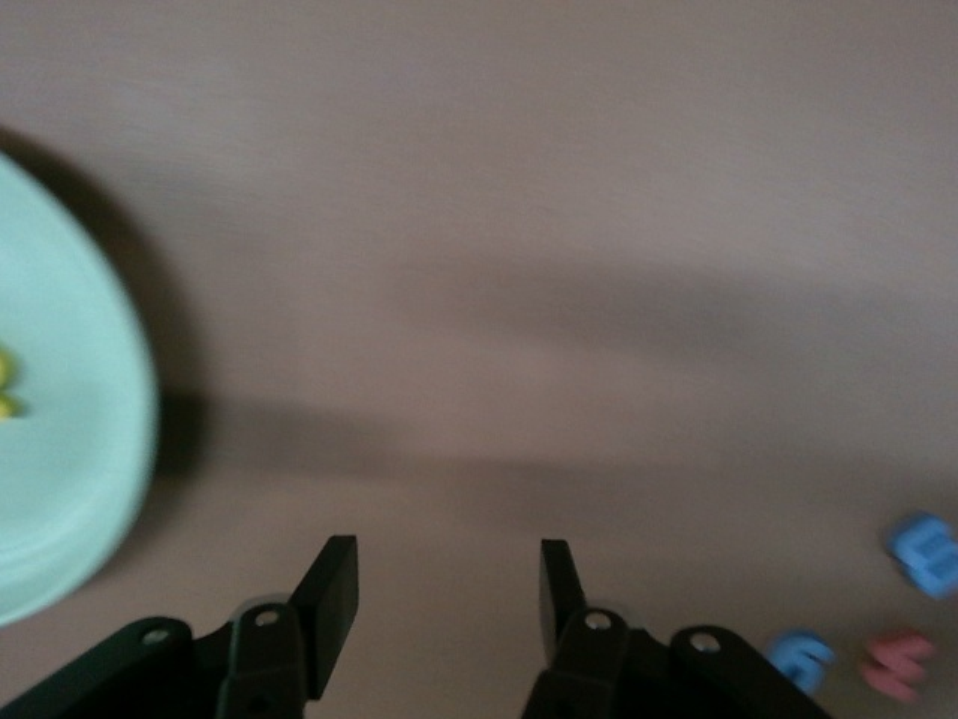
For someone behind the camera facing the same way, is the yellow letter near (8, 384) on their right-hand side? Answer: No.
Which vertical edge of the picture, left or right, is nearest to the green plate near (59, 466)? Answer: Left.
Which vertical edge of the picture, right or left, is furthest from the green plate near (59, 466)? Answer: Right.
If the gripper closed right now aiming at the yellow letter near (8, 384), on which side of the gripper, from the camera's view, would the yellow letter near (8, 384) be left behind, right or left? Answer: Left.
